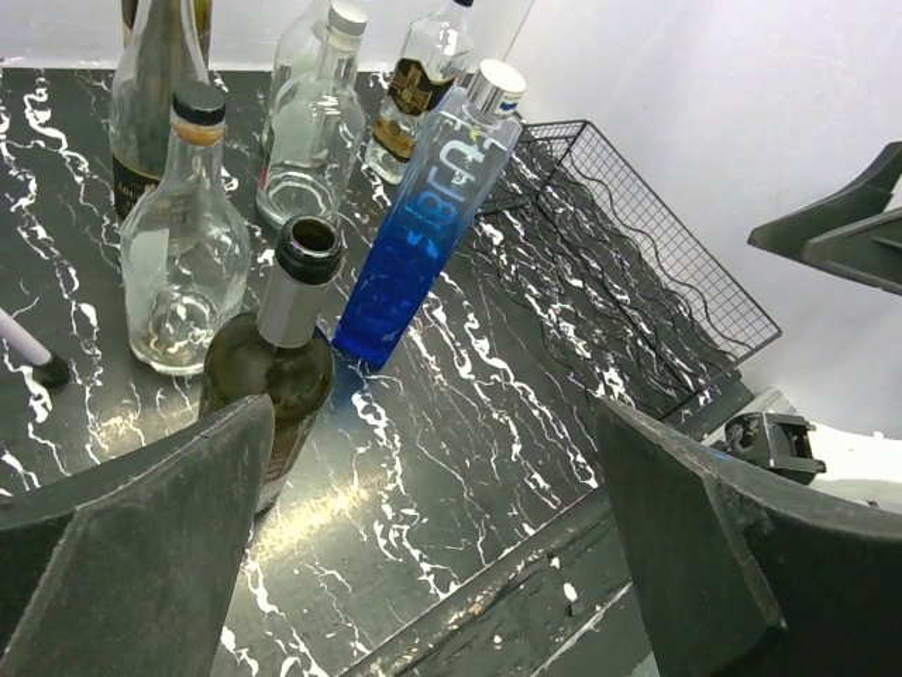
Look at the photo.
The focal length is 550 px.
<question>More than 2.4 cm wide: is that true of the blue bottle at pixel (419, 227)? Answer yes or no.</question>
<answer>yes</answer>
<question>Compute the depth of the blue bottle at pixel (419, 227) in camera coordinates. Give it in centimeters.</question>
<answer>42.1 cm</answer>
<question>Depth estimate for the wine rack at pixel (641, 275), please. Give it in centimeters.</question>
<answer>86.5 cm</answer>
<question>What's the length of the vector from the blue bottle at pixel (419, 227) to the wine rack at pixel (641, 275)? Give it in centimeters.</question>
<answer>55.5 cm</answer>
